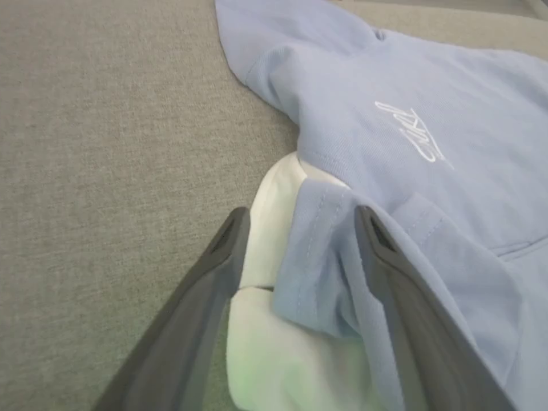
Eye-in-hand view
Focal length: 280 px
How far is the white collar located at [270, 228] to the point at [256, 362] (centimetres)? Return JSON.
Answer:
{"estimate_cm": 5.7}
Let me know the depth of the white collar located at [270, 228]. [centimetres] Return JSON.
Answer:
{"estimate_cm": 13.4}
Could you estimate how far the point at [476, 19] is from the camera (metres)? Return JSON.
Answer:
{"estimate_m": 0.299}
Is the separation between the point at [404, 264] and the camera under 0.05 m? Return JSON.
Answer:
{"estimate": false}
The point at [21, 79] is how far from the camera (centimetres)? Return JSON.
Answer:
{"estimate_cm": 15.6}
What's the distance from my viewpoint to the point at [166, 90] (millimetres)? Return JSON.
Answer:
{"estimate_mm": 166}
